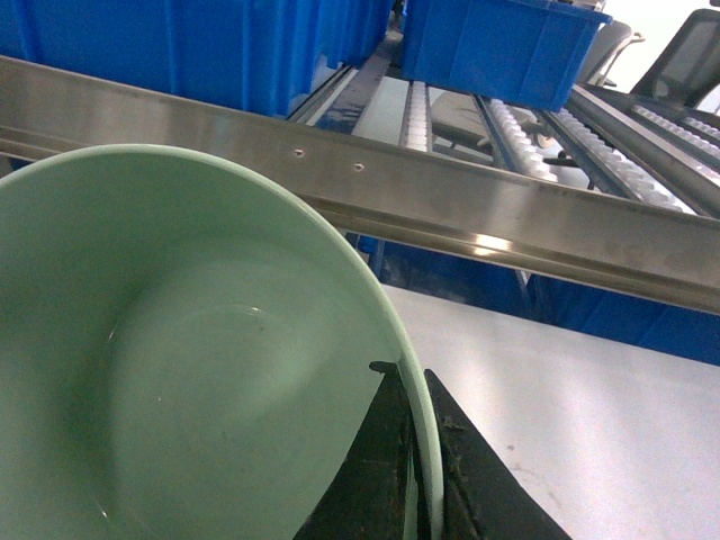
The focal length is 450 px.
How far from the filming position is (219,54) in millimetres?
390

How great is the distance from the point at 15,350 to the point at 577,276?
0.495 meters

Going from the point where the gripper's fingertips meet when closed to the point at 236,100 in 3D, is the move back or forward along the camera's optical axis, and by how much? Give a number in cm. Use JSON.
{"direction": "forward", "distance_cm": 31.1}

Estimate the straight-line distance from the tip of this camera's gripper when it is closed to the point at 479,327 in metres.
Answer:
0.451

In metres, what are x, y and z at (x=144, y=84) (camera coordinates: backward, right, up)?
(-0.417, -0.212, 0.181)

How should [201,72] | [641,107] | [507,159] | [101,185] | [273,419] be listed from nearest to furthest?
1. [101,185]
2. [273,419]
3. [201,72]
4. [507,159]
5. [641,107]

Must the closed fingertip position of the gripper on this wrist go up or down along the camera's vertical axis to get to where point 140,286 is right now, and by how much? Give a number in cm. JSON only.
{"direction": "up", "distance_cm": 2.1}

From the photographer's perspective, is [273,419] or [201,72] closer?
[273,419]

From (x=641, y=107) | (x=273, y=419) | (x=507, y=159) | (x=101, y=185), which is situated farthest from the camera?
(x=641, y=107)

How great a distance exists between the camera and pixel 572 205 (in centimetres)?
43.9

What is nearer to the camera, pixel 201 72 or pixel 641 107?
pixel 201 72

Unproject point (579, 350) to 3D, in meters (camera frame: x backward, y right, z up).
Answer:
(-0.538, 0.249, -0.086)

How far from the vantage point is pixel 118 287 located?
0.117 m

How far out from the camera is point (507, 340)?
53.0cm

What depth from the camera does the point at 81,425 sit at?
120mm

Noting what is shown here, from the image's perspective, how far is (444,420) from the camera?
0.078m

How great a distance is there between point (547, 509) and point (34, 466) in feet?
1.299

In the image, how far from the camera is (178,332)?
12.2cm

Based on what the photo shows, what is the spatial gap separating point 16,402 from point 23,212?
0.190ft

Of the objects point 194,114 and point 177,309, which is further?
point 194,114

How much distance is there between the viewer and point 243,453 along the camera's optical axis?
118 mm

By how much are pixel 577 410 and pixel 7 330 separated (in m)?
0.495

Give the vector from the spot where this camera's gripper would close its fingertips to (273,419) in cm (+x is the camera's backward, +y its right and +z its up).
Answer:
(-1.6, -3.5, -1.4)

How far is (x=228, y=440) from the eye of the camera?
0.119 meters

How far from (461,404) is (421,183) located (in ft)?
0.734

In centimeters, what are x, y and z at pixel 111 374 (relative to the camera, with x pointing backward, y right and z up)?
(-12.2, -7.1, -2.6)

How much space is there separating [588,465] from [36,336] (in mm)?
462
